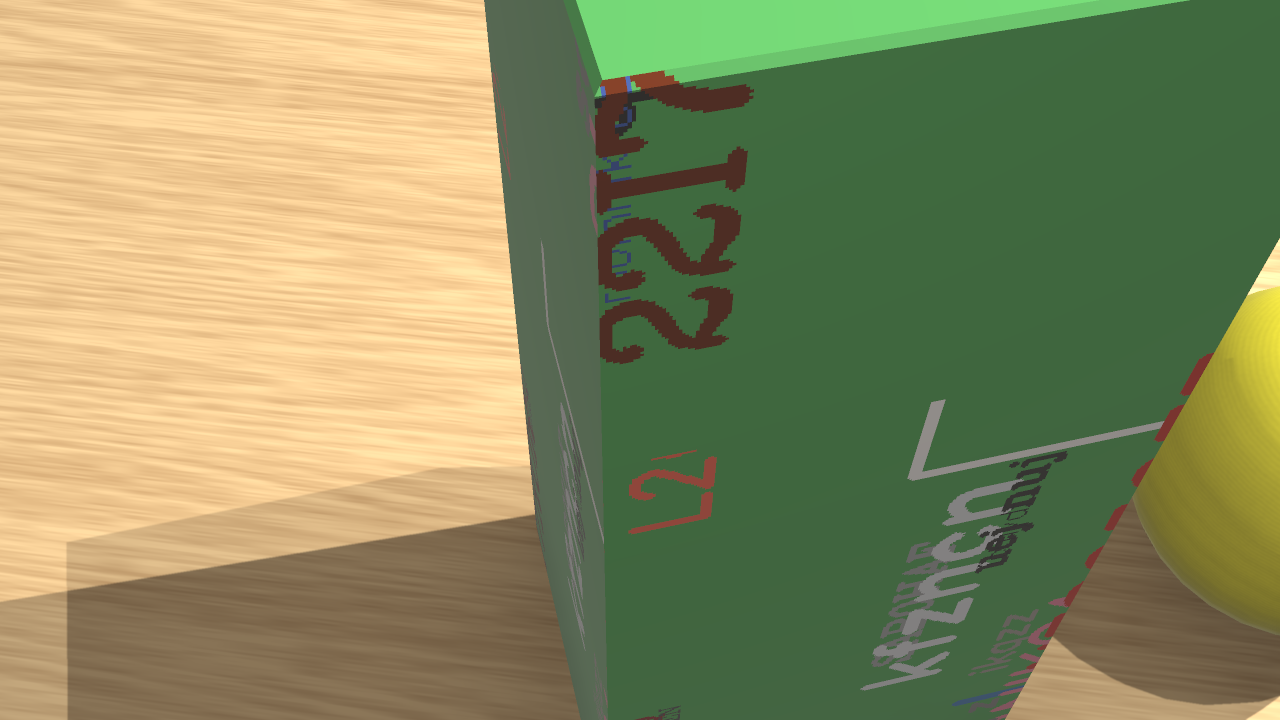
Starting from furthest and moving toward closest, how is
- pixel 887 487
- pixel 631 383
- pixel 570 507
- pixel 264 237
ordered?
1. pixel 264 237
2. pixel 570 507
3. pixel 887 487
4. pixel 631 383

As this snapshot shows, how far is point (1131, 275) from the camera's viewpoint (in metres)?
0.144

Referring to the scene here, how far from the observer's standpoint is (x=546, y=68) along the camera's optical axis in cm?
13.1

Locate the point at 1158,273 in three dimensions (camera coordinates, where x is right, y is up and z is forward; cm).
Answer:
(5.3, 0.9, 14.4)

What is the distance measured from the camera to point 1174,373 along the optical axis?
162mm

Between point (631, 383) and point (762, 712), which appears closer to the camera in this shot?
point (631, 383)

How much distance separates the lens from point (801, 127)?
0.114 metres

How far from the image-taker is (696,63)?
10.7 cm

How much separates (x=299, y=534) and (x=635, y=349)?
0.582 feet

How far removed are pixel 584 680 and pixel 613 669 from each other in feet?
0.159

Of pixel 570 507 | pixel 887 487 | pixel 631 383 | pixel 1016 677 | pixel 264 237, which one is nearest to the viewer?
pixel 631 383

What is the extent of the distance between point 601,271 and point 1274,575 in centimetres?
17.2

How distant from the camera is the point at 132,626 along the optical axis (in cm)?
27.9

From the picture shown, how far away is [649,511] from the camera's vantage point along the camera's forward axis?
6.24 inches

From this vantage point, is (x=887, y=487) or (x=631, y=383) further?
(x=887, y=487)

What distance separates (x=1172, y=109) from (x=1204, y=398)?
0.458ft

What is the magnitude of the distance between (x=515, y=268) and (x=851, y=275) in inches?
3.63

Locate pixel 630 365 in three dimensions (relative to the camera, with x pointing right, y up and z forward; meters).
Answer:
(-0.001, -0.001, 0.135)

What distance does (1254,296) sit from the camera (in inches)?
10.34

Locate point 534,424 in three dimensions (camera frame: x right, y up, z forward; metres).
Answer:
(-0.018, -0.011, 0.239)

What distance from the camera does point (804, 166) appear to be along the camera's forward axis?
11.8cm

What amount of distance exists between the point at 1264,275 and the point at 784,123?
26.1 centimetres

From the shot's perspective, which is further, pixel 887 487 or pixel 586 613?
pixel 586 613
